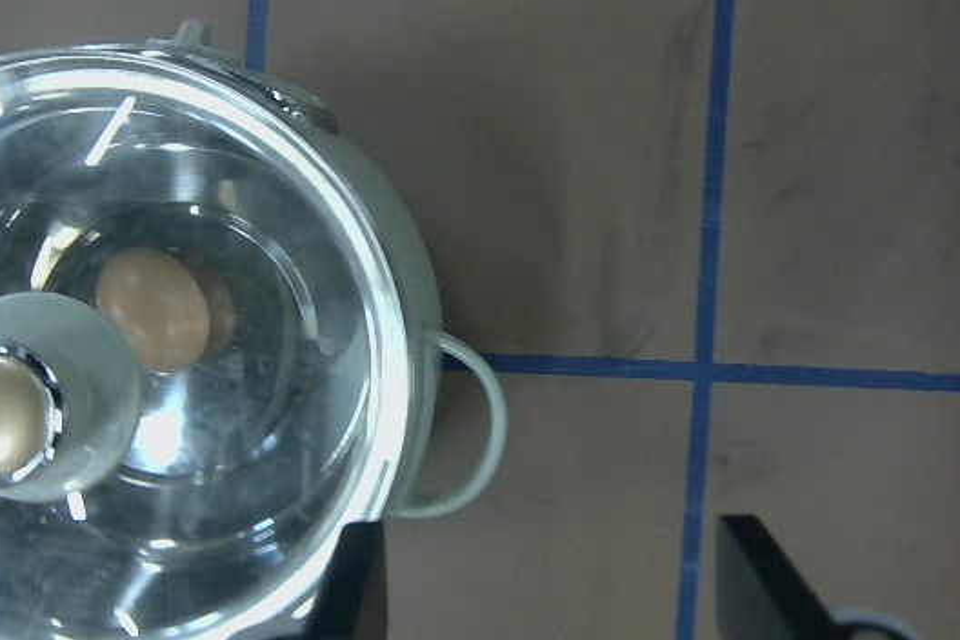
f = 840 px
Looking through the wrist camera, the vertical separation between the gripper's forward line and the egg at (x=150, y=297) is 0.018 metres up.
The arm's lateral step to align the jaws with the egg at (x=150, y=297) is 0.156 metres left.
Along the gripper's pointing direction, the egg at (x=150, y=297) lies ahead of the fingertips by 0.204 metres.
